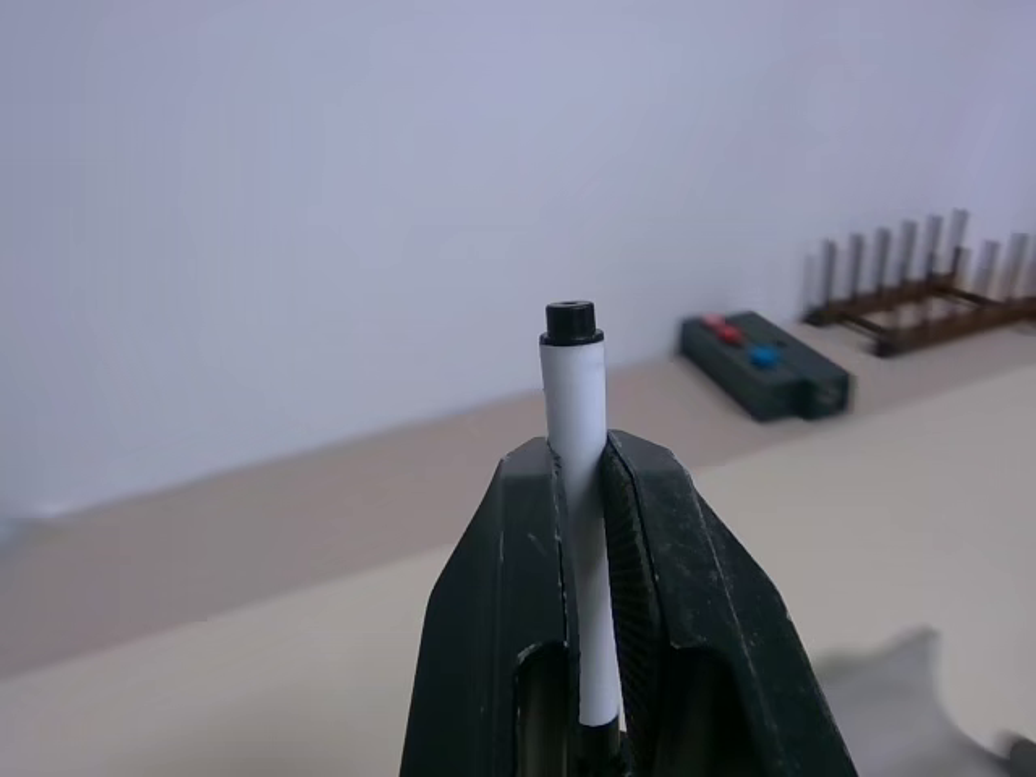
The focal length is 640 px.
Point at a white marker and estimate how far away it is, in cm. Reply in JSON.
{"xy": [573, 340], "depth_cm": 9.0}
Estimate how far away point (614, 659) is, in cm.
10.0
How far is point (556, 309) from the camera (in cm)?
9.2
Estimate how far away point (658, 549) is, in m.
0.068
